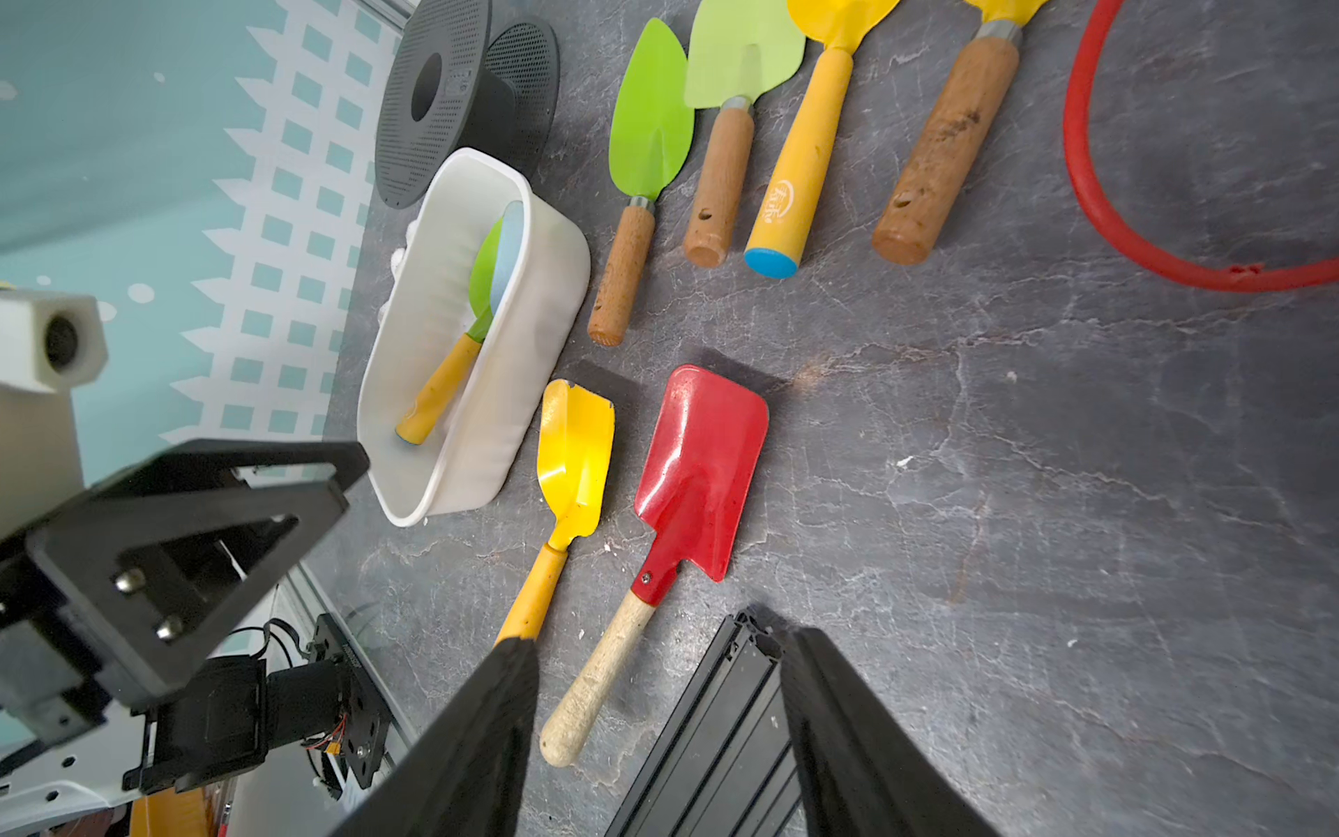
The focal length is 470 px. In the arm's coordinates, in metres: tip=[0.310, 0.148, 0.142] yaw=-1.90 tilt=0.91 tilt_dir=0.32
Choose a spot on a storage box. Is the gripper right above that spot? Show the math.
Storage box: pixel (540, 312)
Where the gripper would land: (662, 672)
Offset right in the image ≈ -0.173 m
Offset up in the image ≈ 0.148 m
Image right, in the arm's axes = (cos(yaw), sin(yaw)) = (cos(-1.90), sin(-1.90)) = (-0.323, -0.946)
Image up, in the arm's axes = (-sin(yaw), cos(yaw)) = (0.946, -0.323)
Move = offset right × image right + offset up × image up = -0.173 × (-0.323, -0.946) + 0.148 × (0.946, -0.323) = (0.196, 0.116) m
New position = tip + move = (0.310, 0.148) + (0.196, 0.116) = (0.506, 0.264) m
Distance to move = √(0.196² + 0.116²) = 0.228 m
Lined up (within 0.02 m)? 0.228 ≥ 0.02, so no
